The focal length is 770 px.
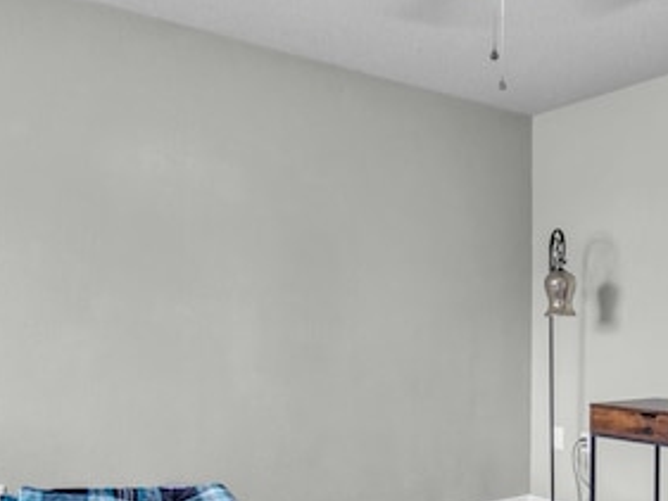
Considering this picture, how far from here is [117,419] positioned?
10.2 ft

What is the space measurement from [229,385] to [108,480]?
0.63 metres

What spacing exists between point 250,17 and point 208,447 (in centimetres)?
181

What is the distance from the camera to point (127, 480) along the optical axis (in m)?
3.11

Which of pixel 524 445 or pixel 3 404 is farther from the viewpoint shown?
pixel 524 445

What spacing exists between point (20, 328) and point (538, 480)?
9.36ft

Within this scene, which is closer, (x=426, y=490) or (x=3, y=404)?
(x=3, y=404)

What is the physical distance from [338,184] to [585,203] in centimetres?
138

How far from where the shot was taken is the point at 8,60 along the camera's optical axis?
307 centimetres

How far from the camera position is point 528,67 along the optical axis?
3682mm

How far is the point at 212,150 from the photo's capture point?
345cm

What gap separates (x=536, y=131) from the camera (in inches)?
176

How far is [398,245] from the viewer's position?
3931 mm

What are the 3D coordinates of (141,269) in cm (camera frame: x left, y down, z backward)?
(77, 9, -323)

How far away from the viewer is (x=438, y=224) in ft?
13.4

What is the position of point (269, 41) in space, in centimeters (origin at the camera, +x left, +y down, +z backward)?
(26, -91, -355)

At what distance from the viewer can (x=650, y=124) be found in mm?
3778

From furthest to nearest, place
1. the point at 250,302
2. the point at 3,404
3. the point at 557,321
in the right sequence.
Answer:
1. the point at 557,321
2. the point at 250,302
3. the point at 3,404

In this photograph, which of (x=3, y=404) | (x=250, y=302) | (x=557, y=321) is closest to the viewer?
(x=3, y=404)

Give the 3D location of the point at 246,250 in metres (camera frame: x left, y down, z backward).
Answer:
(0.38, 0.01, -3.49)

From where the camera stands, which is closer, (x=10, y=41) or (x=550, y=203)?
(x=10, y=41)

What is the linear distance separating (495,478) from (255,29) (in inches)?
103

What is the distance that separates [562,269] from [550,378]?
71 centimetres
